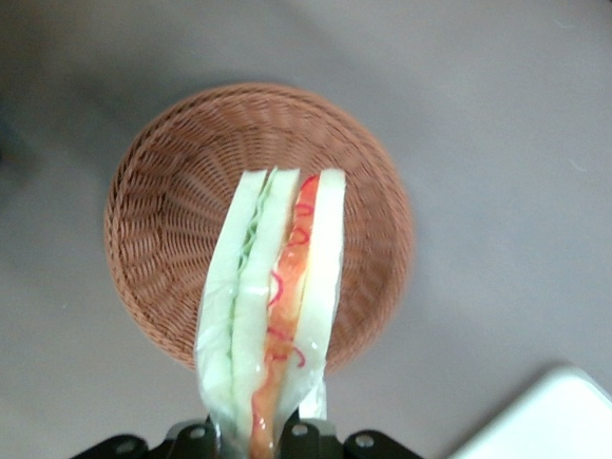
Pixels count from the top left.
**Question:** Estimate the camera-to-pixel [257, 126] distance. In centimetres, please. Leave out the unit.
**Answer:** 39.8

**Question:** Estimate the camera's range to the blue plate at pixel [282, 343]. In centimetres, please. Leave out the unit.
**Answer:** No blue plate visible

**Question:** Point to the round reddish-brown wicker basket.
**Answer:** [163, 251]

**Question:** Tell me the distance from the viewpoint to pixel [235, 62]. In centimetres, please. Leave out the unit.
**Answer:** 40.4

